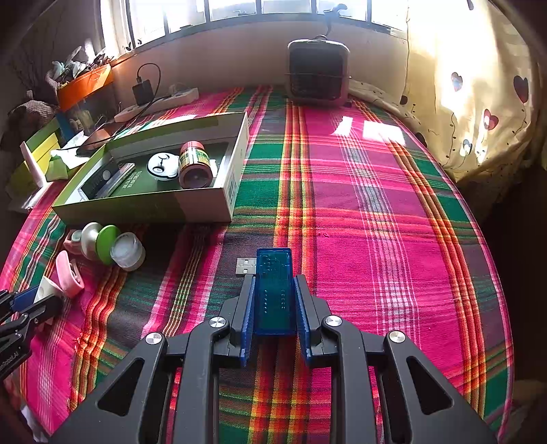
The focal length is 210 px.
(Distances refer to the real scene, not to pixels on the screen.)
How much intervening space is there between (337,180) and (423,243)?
0.329 feet

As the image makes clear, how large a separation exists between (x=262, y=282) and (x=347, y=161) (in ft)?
0.563

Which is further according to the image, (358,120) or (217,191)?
(358,120)

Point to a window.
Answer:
(259, 7)

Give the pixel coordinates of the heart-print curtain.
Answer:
[479, 92]

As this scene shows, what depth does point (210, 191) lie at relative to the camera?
0.141 m

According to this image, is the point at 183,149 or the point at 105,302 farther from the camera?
the point at 183,149

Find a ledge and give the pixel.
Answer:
(239, 18)

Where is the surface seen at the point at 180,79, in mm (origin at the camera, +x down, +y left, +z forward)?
(-446, 274, 466)

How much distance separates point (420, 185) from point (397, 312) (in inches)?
6.07

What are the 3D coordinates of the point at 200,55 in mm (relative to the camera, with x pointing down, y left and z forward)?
(-485, 199, 413)

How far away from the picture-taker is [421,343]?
0.309 ft

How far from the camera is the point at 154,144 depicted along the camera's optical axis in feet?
0.828

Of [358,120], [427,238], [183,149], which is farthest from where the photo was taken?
[358,120]

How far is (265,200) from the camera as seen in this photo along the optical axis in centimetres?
17.9

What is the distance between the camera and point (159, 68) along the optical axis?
431 mm

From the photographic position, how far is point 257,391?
0.292ft

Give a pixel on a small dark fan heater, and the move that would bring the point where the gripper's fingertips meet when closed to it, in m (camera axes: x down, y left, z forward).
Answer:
(317,71), offset (-0.312, -0.079, 0.156)

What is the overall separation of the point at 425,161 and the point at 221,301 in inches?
11.72

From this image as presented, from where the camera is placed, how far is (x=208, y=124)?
0.238 m

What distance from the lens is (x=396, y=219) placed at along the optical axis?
0.524 ft
